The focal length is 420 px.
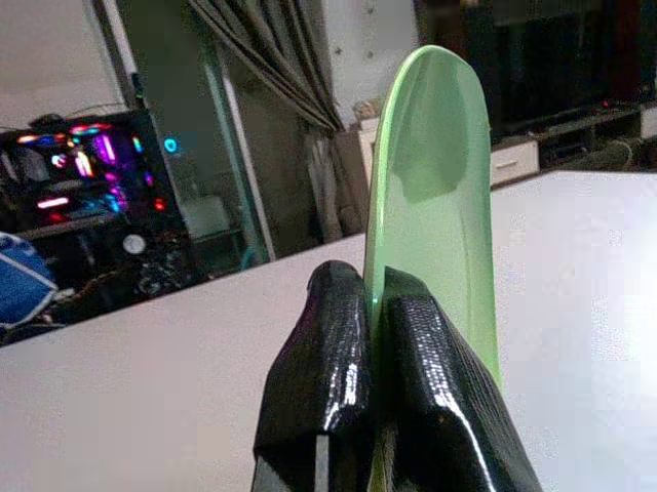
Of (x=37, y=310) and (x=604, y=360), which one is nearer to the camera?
(x=604, y=360)

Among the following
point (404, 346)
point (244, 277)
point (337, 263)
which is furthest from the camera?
point (244, 277)

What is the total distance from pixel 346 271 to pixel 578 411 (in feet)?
0.956

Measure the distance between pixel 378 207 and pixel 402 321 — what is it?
29 mm

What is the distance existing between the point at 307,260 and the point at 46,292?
0.521m

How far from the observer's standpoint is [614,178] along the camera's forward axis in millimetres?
867

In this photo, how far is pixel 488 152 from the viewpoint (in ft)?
0.637

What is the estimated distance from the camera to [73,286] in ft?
3.077

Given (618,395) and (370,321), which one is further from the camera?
(618,395)

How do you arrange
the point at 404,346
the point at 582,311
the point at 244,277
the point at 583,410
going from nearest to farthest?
the point at 404,346, the point at 583,410, the point at 582,311, the point at 244,277

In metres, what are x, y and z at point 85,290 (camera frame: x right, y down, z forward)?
(-0.538, 0.099, 0.909)

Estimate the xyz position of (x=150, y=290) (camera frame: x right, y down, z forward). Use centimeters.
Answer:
(-40.1, 10.0, 91.9)

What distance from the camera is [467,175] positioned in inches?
7.51

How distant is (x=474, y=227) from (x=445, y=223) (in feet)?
0.096

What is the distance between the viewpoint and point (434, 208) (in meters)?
0.173

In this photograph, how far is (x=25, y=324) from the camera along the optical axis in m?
0.787

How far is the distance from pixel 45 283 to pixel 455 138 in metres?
0.899

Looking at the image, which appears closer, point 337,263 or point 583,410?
point 337,263

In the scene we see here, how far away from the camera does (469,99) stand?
173mm

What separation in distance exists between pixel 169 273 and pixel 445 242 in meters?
0.828

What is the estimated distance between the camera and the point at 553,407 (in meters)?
0.300

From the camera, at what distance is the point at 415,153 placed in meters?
0.156

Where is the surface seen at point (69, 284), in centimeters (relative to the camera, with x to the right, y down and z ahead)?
(-60.1, 8.9, 95.0)
